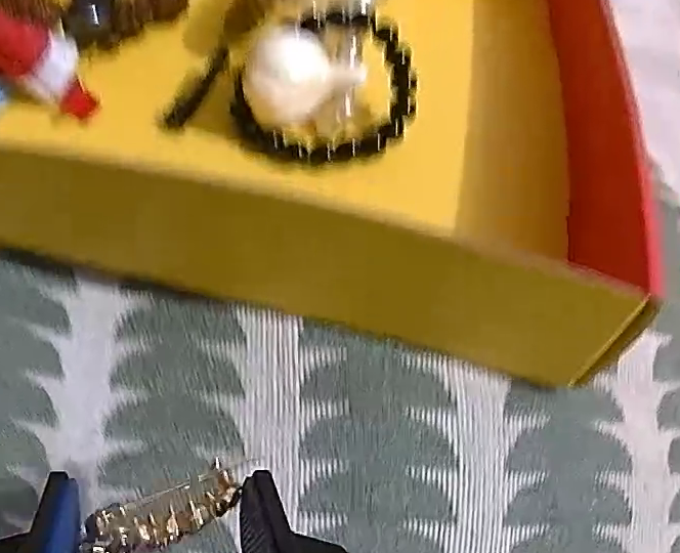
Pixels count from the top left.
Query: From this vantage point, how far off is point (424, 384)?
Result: 191 mm
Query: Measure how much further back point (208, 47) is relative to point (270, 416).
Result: 71 mm
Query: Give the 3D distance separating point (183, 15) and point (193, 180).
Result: 151 mm
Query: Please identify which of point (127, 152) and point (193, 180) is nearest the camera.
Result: point (193, 180)
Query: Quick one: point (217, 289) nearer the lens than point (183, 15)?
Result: yes
